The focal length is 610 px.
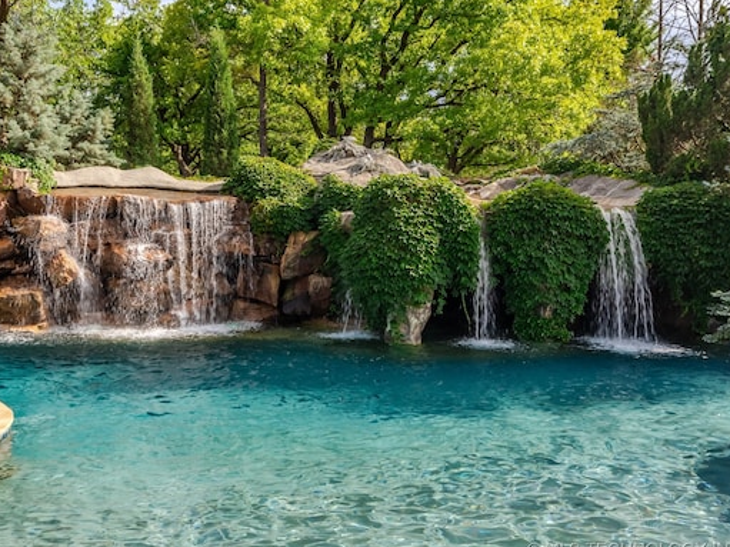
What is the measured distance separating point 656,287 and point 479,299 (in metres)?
4.40

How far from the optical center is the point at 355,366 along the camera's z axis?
10829mm

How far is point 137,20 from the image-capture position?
84.1ft

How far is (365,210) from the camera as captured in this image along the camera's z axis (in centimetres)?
1351

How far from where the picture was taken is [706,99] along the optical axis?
1460 centimetres

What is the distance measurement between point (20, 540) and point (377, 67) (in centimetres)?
2195

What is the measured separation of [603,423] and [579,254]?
618 centimetres

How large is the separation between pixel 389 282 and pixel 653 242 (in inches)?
241

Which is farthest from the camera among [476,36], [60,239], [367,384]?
[476,36]

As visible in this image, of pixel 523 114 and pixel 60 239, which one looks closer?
pixel 60 239

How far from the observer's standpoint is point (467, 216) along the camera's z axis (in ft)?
44.2

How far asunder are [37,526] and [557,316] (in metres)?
11.0

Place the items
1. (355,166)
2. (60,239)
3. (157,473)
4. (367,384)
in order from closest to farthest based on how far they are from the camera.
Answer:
1. (157,473)
2. (367,384)
3. (60,239)
4. (355,166)

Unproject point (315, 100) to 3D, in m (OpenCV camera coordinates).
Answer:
(-2.15, -7.40, 25.78)

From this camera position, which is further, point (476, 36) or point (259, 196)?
point (476, 36)

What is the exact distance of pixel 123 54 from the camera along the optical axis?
27341 millimetres

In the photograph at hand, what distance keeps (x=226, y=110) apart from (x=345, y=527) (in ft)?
73.7

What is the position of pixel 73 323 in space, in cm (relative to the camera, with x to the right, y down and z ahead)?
(-699, 120, 1423)

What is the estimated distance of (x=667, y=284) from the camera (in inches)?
564

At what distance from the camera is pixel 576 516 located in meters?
5.37

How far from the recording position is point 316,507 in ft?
17.7

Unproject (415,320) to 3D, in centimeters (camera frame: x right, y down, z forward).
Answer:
(105, 100, 1301)

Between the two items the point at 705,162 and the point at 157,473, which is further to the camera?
the point at 705,162
